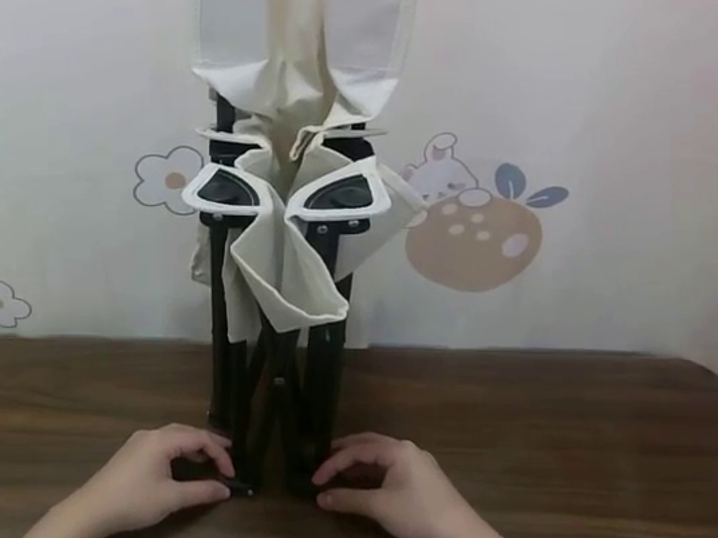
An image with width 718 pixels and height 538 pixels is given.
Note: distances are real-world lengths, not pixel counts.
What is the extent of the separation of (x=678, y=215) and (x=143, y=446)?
559mm

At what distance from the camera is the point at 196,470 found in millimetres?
584

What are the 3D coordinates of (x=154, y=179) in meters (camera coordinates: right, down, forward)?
(-0.199, -0.098, 0.596)

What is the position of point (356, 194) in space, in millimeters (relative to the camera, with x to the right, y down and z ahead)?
(-2, -54, 416)

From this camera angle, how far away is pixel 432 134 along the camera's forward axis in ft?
2.05

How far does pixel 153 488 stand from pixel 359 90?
0.39 m

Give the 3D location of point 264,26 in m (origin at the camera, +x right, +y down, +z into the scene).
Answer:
(-0.059, -0.178, 0.401)

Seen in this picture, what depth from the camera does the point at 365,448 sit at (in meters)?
0.60

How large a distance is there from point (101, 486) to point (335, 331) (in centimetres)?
24.0

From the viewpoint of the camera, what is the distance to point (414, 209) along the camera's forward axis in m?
0.47

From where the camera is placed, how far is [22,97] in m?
0.50

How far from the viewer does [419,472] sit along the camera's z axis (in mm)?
570

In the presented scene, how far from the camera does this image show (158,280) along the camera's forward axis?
68.7 cm

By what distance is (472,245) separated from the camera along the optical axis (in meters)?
0.71

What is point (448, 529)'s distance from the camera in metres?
0.54

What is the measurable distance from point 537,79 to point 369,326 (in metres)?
0.34
